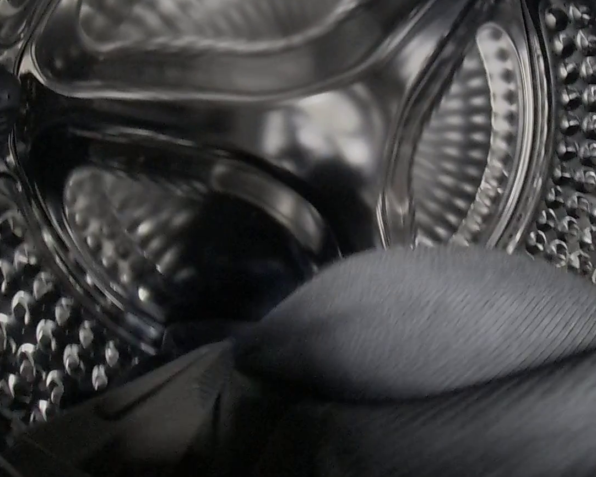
1. Camera-to-spot at pixel 305,30 range (cm)?
15.4
2. Along the viewing direction, how far away is the spot at pixel 320,120 (cm)?
17.5
3. The spot at pixel 350,153 is how far from the camera (cm)?
18.2
